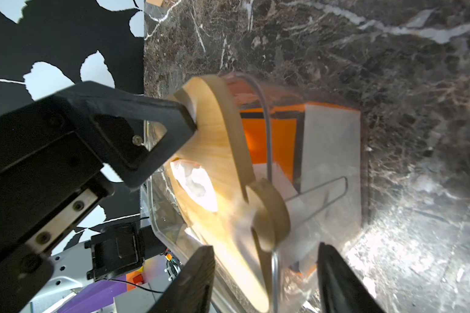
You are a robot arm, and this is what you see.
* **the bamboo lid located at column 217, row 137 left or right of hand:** left
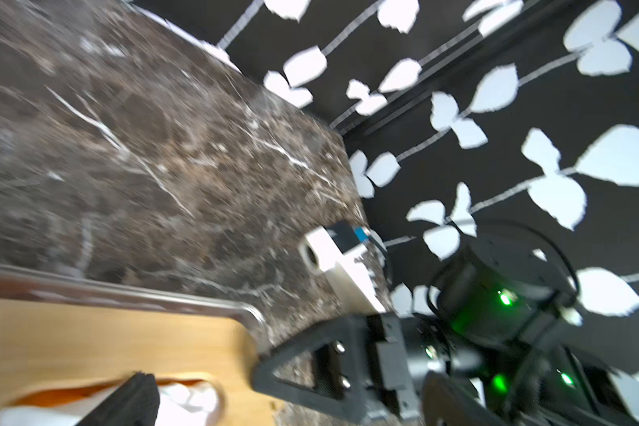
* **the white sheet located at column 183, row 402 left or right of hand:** left
